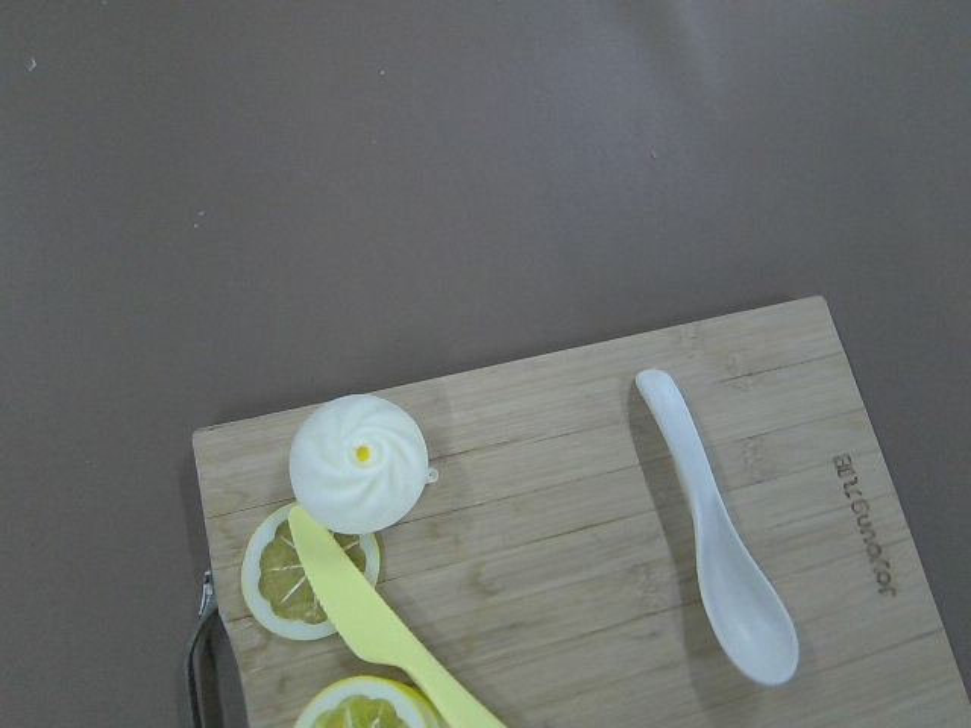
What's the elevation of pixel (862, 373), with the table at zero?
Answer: 0.0 centimetres
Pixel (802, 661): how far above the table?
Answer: 1.9 centimetres
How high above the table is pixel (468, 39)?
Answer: 0.0 centimetres
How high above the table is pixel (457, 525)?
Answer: 2.3 centimetres
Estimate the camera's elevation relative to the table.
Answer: 30.5 centimetres
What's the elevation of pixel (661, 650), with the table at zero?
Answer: 1.9 centimetres
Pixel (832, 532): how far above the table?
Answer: 2.0 centimetres
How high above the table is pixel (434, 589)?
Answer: 2.2 centimetres
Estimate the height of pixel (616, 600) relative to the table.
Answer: 1.9 centimetres
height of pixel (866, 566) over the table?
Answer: 2.0 centimetres
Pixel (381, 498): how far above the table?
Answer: 5.4 centimetres
